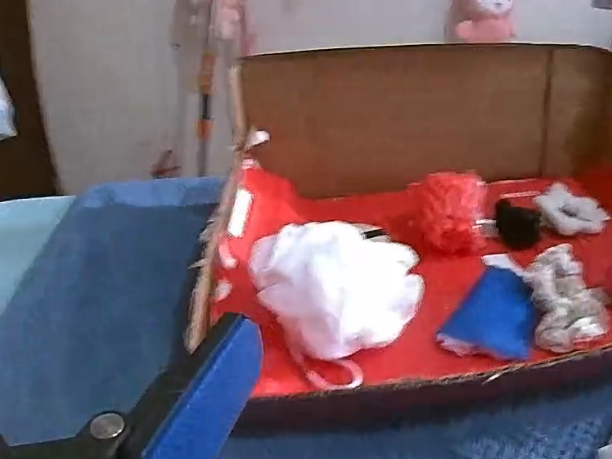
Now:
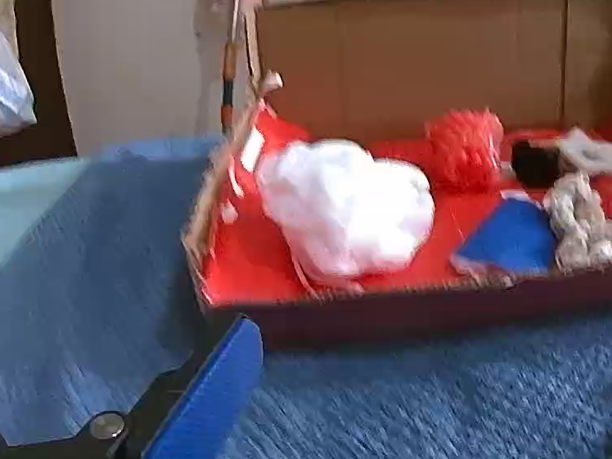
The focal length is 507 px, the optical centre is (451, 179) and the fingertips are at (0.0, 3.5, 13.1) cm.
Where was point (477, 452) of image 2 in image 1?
out of view
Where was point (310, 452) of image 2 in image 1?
out of view
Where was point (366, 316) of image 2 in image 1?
[362, 401]
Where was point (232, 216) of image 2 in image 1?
[225, 291]
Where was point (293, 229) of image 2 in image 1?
[287, 317]
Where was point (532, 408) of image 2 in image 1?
out of view
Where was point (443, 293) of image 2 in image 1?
[432, 386]
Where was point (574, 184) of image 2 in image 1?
[555, 255]
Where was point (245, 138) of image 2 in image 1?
[232, 201]
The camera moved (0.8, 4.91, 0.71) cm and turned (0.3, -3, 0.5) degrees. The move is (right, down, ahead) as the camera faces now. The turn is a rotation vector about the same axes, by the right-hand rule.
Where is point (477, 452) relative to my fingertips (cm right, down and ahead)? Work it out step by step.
Match in image 1: out of view, so can't triangulate
Depth ≈ 18.1 cm
Right of the camera ≈ 1.1 cm
Down from the camera ≈ 10.9 cm
Offset = (right, down, depth) − fingertips = (1.1, 10.9, 18.1) − (0.0, 3.5, 13.1) = (1.1, 7.4, 5.0) cm
Would closing now pinch that exact spot? no
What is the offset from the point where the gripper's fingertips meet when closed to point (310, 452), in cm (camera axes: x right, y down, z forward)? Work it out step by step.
Match in image 1: out of view, so can't triangulate
Depth ≈ 17.7 cm
Right of the camera ≈ -5.7 cm
Down from the camera ≈ 11.0 cm
Offset = (right, down, depth) − fingertips = (-5.7, 11.0, 17.7) − (0.0, 3.5, 13.1) = (-5.7, 7.5, 4.6) cm
Would closing now pinch that exact spot? no
